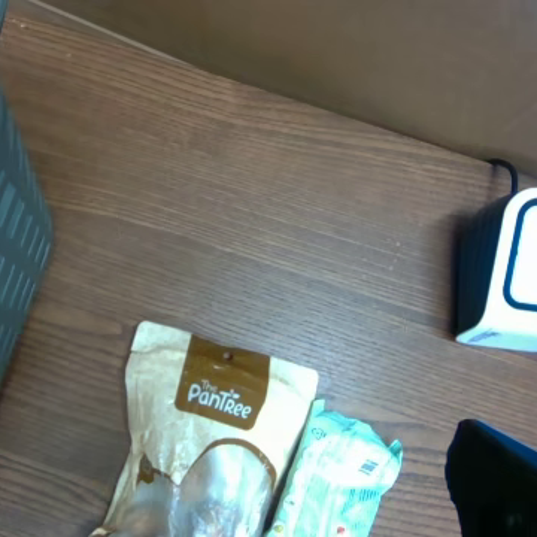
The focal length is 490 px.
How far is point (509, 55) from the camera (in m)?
0.35
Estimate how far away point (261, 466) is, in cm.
37.4
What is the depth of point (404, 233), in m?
0.44
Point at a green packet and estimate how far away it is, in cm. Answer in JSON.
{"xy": [346, 467], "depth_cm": 37.3}
